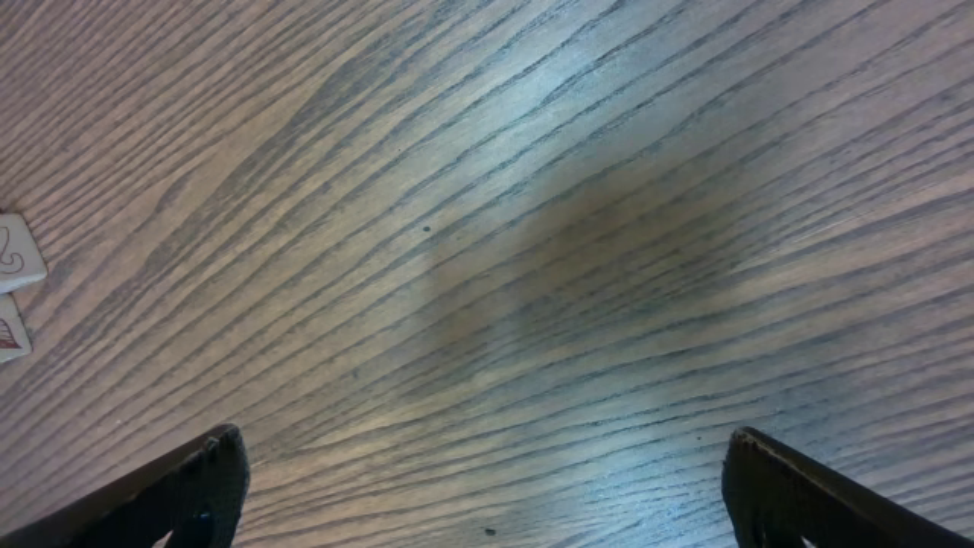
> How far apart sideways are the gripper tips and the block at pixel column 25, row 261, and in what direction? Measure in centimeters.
19.9 left
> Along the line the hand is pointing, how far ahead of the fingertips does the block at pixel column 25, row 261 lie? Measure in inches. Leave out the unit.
4.8
